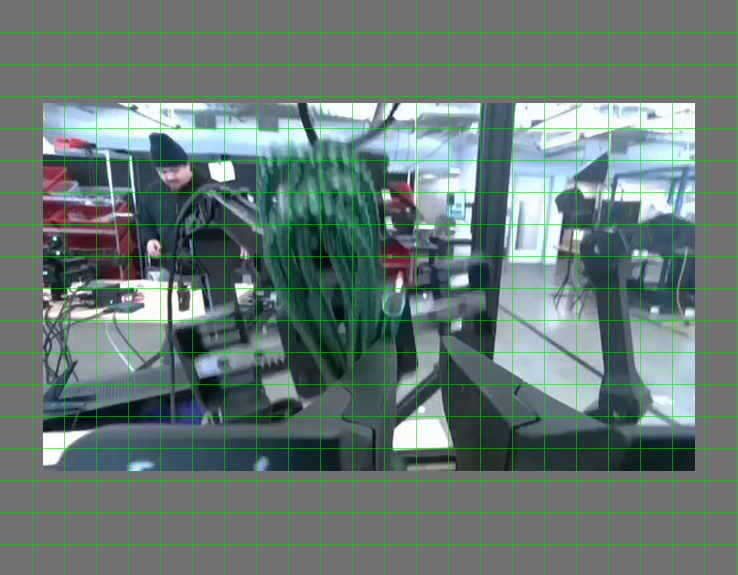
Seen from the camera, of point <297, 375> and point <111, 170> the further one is point <111, 170>.
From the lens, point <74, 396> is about 113 cm away.
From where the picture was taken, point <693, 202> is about 428 cm away.
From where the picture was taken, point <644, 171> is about 436 cm away.
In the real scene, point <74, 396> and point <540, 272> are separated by 512 cm, point to point.
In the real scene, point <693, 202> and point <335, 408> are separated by 589 cm, point to point.
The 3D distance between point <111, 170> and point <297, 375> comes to 475 cm.
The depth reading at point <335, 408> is 6 cm.
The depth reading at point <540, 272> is 502 cm.
